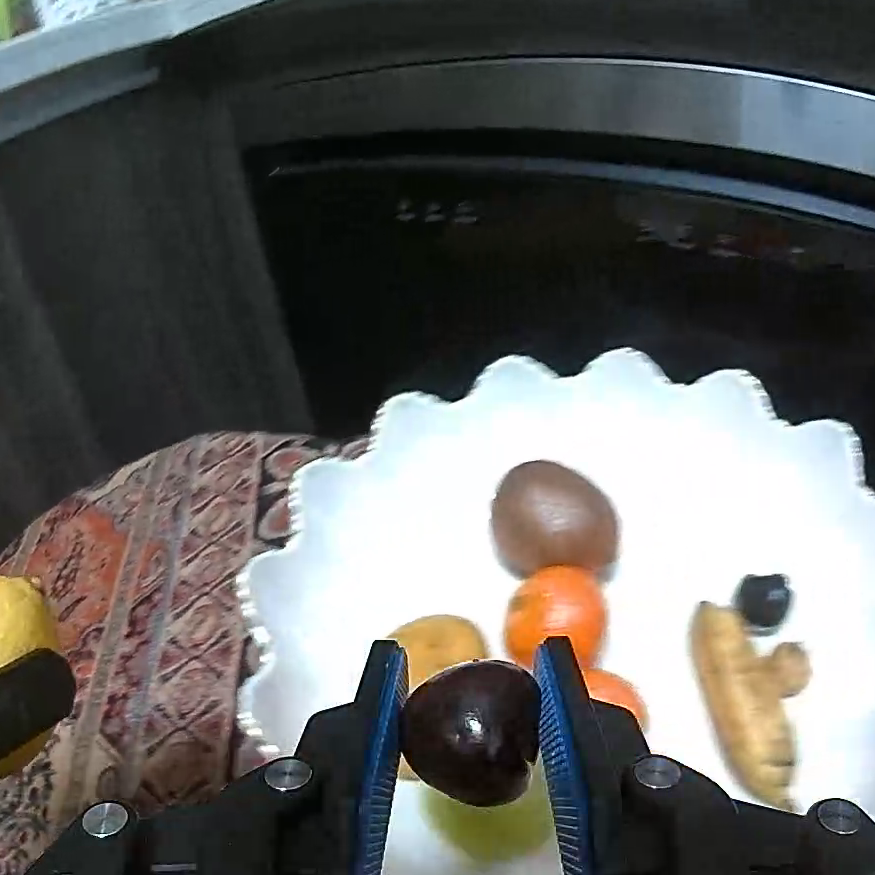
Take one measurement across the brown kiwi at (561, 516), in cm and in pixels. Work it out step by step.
Physical span: about 5.6 cm
Edges: (491, 520), (615, 513)
Span in the image = sqrt((615 - 491)^2 + (520 - 513)^2) = 124 px
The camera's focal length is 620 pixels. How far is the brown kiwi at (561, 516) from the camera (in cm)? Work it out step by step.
Distance from the camera = focal length * physical span / span in the image = 620 * 5.6 / 124 = 28.0 cm
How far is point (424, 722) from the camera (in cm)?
10.4
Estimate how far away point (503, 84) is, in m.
0.339
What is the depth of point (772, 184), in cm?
30.7
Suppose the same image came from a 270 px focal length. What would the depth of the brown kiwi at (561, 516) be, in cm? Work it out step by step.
Distance from the camera = focal length * physical span / span in the image = 270 * 5.6 / 124 = 12.2 cm
